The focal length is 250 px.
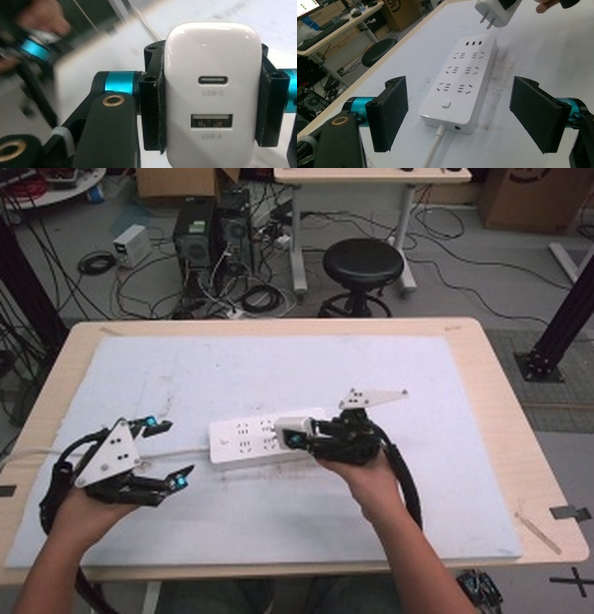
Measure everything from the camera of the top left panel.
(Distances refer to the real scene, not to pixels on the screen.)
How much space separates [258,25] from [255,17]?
0.87 inches

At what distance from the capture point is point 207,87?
8.9 cm

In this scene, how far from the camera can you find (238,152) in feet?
0.300

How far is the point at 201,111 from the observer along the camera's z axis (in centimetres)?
9.2

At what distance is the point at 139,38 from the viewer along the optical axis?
1.434ft

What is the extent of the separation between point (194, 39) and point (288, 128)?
0.119m

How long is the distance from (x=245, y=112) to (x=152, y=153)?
16.4 centimetres

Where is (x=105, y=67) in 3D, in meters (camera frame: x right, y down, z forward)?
(-0.067, -0.026, 0.414)

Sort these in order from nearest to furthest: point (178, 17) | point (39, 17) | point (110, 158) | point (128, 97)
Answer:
1. point (110, 158)
2. point (128, 97)
3. point (39, 17)
4. point (178, 17)

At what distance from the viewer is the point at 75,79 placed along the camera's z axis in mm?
432

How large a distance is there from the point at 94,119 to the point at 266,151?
14.7cm

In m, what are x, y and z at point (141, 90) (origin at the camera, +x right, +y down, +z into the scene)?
(-0.002, 0.002, 0.085)

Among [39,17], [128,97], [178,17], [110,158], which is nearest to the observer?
[110,158]

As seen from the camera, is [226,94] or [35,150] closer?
[35,150]

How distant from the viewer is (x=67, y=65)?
490 mm

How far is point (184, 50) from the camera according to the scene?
3.43 inches

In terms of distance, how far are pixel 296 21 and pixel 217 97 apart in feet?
0.833

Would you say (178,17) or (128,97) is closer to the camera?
(128,97)

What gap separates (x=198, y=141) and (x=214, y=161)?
0.033 ft

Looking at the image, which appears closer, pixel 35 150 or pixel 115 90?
pixel 35 150

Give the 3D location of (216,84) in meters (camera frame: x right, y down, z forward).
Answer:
(0.025, 0.000, 0.088)

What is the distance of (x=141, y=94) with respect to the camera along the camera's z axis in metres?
0.085

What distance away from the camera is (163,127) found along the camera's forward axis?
9.4 cm
